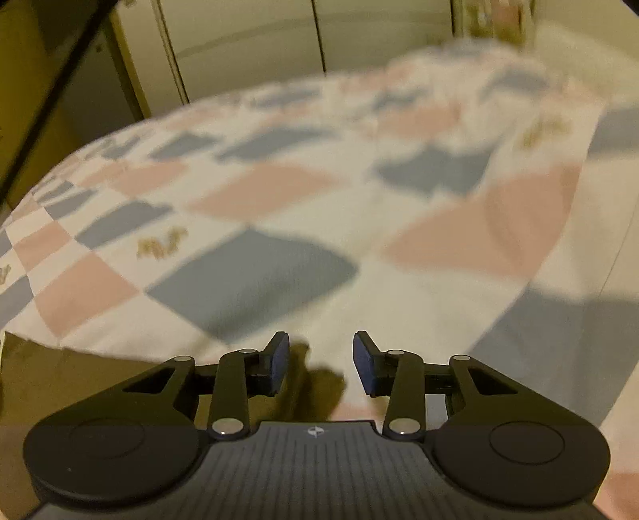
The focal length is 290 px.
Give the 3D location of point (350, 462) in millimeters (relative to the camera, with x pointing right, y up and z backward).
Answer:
(7, -36, -47)

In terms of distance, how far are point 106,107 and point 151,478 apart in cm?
320.7

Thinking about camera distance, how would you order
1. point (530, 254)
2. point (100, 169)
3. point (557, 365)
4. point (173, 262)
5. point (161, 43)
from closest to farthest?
1. point (557, 365)
2. point (530, 254)
3. point (173, 262)
4. point (100, 169)
5. point (161, 43)

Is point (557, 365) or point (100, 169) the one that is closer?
point (557, 365)

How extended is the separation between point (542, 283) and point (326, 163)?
0.285m

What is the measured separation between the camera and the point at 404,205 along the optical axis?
0.929 feet

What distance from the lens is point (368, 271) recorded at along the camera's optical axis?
0.766 feet

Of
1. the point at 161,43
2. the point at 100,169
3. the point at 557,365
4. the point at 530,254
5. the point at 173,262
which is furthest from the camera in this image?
the point at 161,43

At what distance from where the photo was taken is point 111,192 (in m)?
0.455

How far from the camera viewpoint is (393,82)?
0.596 meters

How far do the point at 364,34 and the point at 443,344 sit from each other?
1.587 m

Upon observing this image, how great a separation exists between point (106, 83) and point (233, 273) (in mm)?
3047

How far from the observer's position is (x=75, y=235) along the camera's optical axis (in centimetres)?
37.7

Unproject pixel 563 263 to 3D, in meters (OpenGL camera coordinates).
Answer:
(0.217, 0.004, -0.189)

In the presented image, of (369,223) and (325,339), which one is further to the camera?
(369,223)

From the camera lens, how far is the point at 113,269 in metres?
0.297

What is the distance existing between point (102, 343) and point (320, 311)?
208 millimetres

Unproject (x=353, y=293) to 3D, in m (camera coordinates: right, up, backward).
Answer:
(0.031, -0.019, -0.222)

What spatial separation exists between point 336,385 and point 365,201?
0.626ft

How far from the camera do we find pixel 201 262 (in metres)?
0.276

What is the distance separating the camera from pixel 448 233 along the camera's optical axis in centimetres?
24.7

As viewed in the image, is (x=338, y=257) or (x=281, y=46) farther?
(x=281, y=46)

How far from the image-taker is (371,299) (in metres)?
0.215
